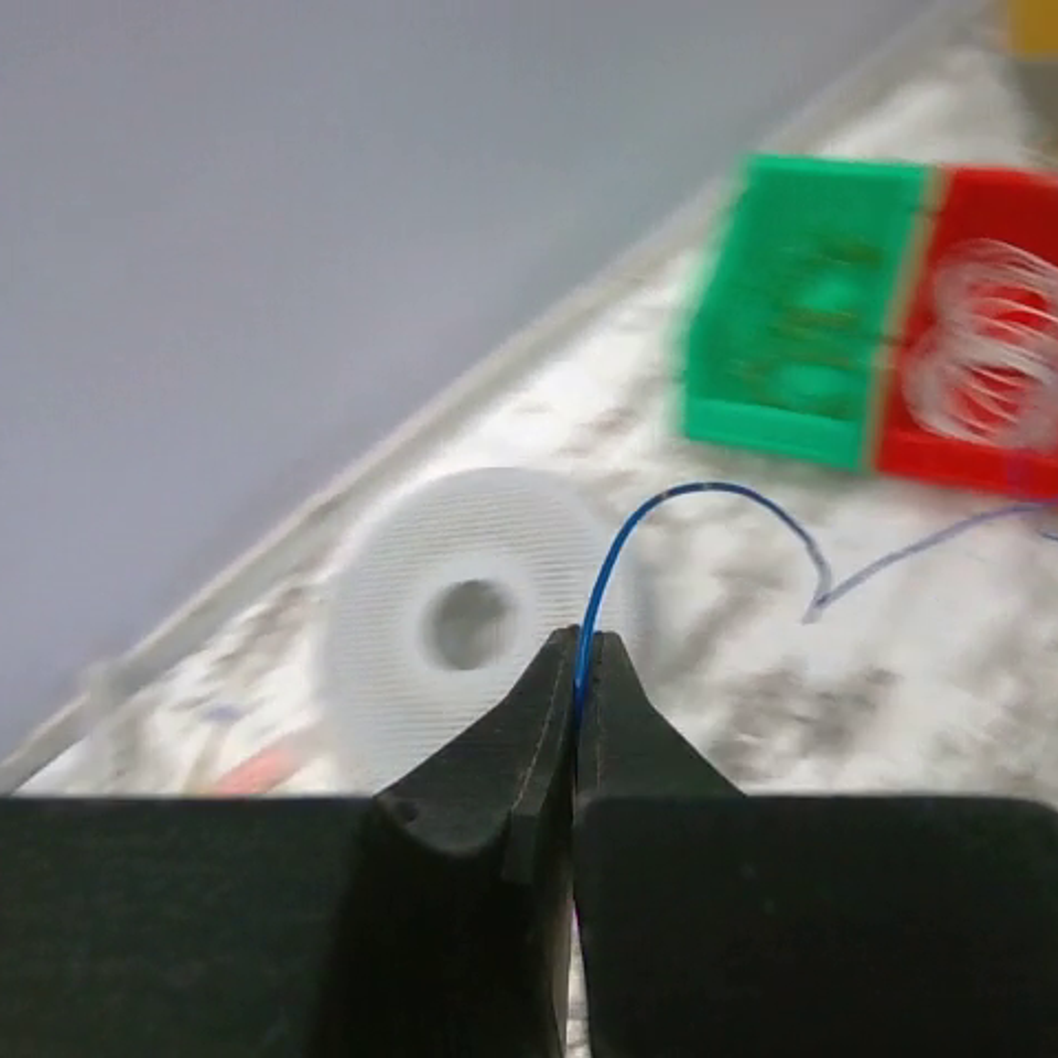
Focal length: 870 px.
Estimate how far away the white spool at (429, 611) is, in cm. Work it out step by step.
Actual size ≈ 19.3 cm
Endpoints: (327, 714), (560, 480)
Apparent size = √((560 − 327)² + (714 − 480)²) = 330 px
Depth = focal length × actual size / apparent size = 870 × 19.3 / 330 = 50.9 cm
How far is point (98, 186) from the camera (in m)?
0.422
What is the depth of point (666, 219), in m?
0.655
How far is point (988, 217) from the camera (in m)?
0.513
